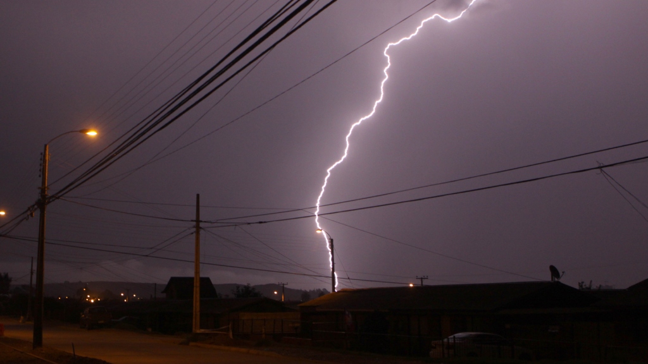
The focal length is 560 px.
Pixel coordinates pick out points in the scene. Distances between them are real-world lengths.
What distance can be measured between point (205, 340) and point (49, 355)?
714 centimetres

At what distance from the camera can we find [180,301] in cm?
5331

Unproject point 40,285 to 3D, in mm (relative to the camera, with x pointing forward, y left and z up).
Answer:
(24453, 12441, -4563)

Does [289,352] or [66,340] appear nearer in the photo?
[289,352]

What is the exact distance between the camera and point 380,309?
101ft

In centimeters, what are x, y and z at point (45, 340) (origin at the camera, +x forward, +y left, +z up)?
(3070, 1534, -876)

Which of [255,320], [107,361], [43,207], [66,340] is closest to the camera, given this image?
[107,361]

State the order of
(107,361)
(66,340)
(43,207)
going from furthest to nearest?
(66,340) → (43,207) → (107,361)

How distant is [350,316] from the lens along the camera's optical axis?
32188mm

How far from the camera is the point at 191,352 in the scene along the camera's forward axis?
22.6 meters

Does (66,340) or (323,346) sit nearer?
(323,346)

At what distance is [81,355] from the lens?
69.8ft

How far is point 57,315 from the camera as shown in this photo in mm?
69250

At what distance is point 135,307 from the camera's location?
223 ft

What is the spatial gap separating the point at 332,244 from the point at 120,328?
19.5 m

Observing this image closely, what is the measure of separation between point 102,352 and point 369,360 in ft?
36.9

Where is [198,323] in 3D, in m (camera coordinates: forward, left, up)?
(28.20, 6.35, -7.18)

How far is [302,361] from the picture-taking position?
18.5 m

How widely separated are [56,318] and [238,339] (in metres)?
53.2

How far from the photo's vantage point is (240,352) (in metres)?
22.2

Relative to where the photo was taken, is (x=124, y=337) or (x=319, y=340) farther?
(x=124, y=337)

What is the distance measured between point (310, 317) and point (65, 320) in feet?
132

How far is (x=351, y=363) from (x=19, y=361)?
466 inches
